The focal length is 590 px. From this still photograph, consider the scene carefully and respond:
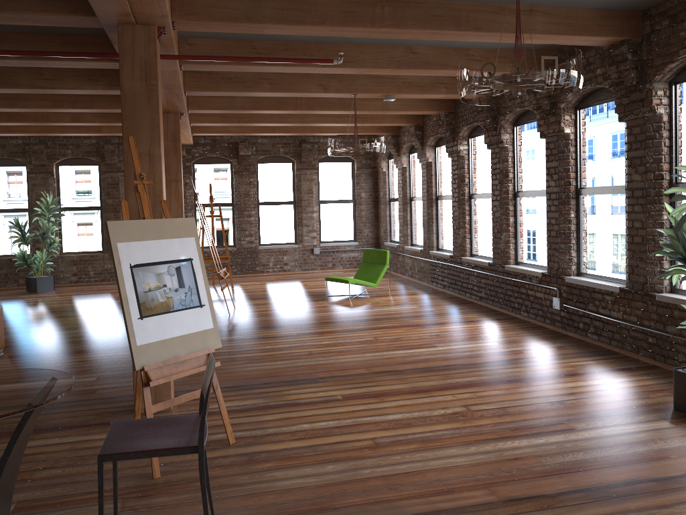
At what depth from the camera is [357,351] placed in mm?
6557

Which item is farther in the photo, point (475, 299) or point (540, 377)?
point (475, 299)

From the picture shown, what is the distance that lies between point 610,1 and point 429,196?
20.6ft

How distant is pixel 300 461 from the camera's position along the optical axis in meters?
3.79

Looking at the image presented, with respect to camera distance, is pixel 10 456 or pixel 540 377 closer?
pixel 10 456

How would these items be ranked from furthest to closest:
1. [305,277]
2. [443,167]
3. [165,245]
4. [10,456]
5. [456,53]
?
[305,277] > [443,167] > [456,53] > [165,245] > [10,456]

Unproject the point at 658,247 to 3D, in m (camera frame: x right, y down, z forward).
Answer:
(3.03, 0.16, 5.71)

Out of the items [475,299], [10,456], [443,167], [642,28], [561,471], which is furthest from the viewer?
[443,167]

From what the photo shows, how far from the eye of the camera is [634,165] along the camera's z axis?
233 inches

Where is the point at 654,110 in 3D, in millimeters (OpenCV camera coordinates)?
(2951, -1132, 5617)

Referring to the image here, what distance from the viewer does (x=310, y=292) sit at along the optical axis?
1118cm

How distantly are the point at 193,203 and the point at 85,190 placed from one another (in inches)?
93.7

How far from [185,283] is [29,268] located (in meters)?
10.6

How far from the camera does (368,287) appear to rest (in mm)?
11584

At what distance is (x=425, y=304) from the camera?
30.9 feet

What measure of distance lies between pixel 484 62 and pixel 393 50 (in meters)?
3.14

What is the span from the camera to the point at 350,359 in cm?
622

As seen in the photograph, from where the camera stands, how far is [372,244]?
1476 centimetres

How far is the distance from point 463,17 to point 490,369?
10.7ft

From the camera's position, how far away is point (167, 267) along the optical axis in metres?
4.02

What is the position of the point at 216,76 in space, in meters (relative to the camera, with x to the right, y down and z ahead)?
(-1.63, -1.98, 7.64)

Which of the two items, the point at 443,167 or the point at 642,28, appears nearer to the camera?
the point at 642,28

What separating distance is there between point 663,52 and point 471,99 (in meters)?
2.42
